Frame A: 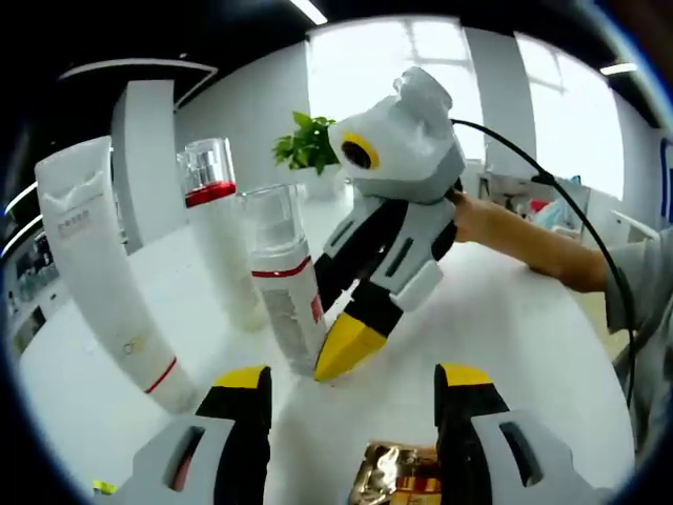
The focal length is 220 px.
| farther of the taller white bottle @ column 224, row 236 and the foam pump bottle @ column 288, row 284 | The taller white bottle |
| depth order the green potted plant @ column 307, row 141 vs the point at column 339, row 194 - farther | The point at column 339, row 194 |
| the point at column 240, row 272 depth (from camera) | 17 cm |
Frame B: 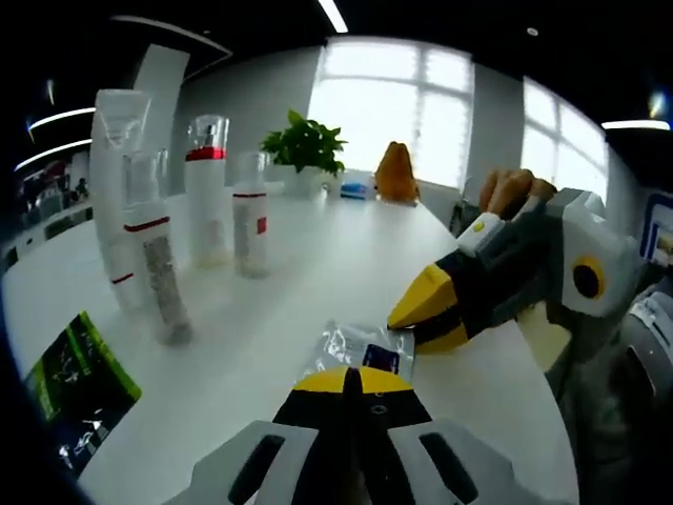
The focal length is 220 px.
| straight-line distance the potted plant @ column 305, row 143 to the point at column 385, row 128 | 151 cm |
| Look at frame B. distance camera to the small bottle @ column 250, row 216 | 19 cm |
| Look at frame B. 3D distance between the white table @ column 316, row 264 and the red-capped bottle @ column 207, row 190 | 15 cm |
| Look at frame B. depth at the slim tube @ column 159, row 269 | 10 cm |
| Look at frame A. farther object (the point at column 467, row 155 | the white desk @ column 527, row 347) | The point at column 467, row 155 |
